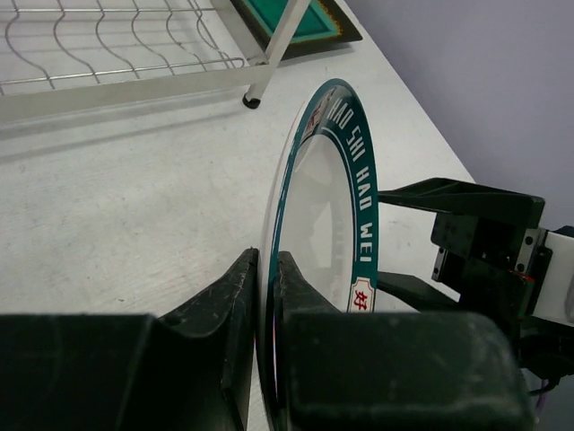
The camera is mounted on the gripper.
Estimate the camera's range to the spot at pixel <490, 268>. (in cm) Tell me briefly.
The z-distance from the camera to the spot at pixel <490, 268> is 26.5 cm.
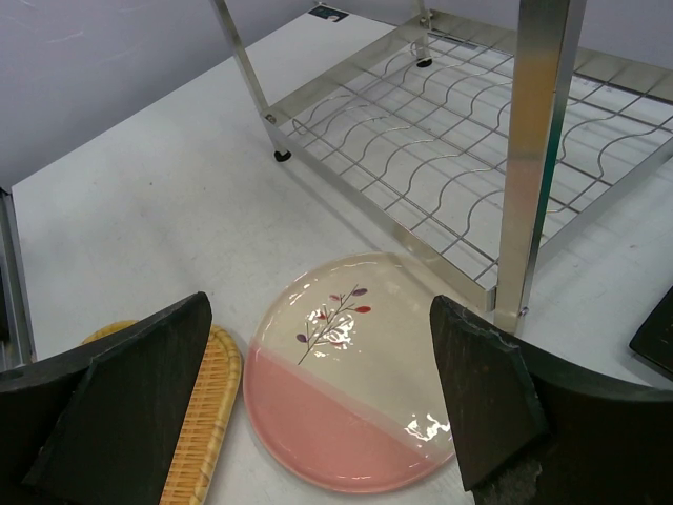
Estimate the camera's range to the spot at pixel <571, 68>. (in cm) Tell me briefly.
The z-distance from the camera to the spot at pixel <571, 68> is 15.2 cm.
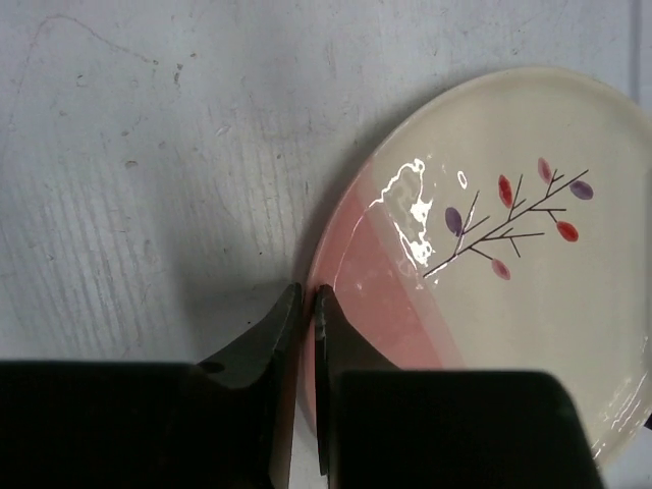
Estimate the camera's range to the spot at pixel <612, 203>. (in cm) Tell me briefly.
The z-distance from the camera to the spot at pixel <612, 203> is 19.4 cm.
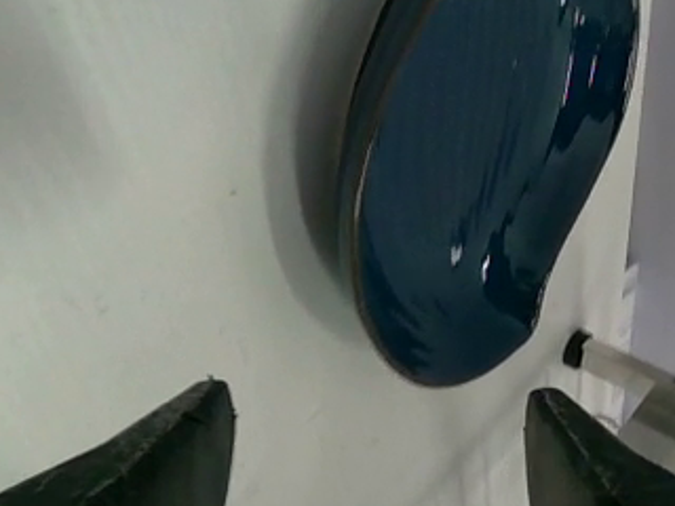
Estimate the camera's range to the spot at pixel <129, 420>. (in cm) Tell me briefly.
The z-distance from the camera to the spot at pixel <129, 420> is 22.8 cm.
